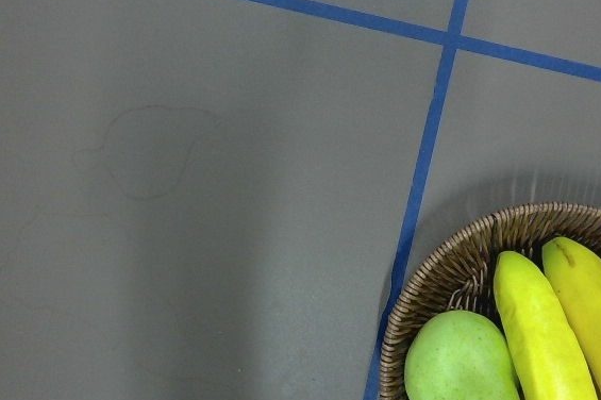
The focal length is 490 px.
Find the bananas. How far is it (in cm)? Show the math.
Location: (546, 349)
Endpoints: (511, 355), (574, 337)
Apparent size = sqrt((574 - 511)^2 + (355 - 337)^2) = 66 px
Actual size: about 3.7 cm
Depth = focal length * actual size / apparent size = 490 * 3.7 / 66 = 27.5 cm
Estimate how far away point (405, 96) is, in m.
0.36
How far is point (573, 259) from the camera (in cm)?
31.1
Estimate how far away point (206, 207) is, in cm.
35.9
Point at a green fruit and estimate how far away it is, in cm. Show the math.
Location: (461, 375)
Endpoints: (404, 371), (514, 371)
Apparent size = 514 - 404 = 110 px
Actual size: about 6.7 cm
Depth = focal length * actual size / apparent size = 490 * 6.7 / 110 = 29.8 cm
